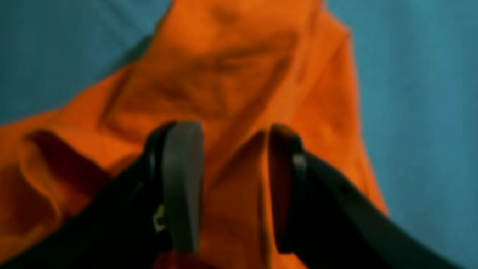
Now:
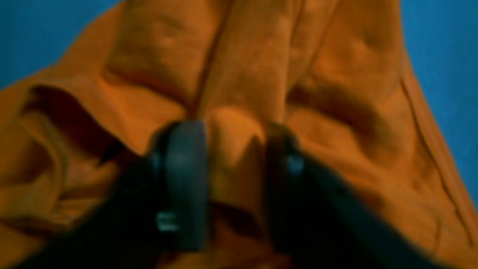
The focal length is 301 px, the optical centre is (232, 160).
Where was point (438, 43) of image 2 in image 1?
[381, 135]
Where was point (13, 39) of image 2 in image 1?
[5, 84]
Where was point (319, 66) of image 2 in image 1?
hidden
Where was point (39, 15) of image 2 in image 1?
[36, 65]
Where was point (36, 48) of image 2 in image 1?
[30, 96]
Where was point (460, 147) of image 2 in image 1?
[394, 217]
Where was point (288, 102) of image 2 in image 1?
[270, 177]
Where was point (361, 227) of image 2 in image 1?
on the gripper
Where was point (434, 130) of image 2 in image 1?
[376, 203]
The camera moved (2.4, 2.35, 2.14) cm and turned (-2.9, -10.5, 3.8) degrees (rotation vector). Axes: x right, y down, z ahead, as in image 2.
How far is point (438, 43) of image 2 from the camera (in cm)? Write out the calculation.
In image 1: (381, 135)
Lens distortion: small
Corrected for the turn = (381, 135) rotated by (2.9, 10.5, -3.8) degrees = (456, 103)
Disparity in y = 103 - 43 = 60 px
Pixels from centre = 103 - 160 = -57 px
Depth = (focal length * move down - pixels from centre * move ahead) / disparity = (301 * 2.35 - (-57) * 2.14) / 60 = (707.35 - (-121.98)) / 60 = 829.33 / 60 = 13.8 cm
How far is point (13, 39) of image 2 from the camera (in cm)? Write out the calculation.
In image 1: (5, 84)
Lens distortion: small
Corrected for the turn = (5, 84) rotated by (2.9, 10.5, -3.8) degrees = (75, 89)
Disparity in x = 75 - 13 = 62 px
Pixels from centre = 75 - 232 = -157 px
Depth = (focal length * move right - pixels from centre * move ahead) / disparity = (301 * 2.4 - (-157) * 2.14) / 62 = (722.4 - (-335.98)) / 62 = 1058.38 / 62 = 17.1 cm
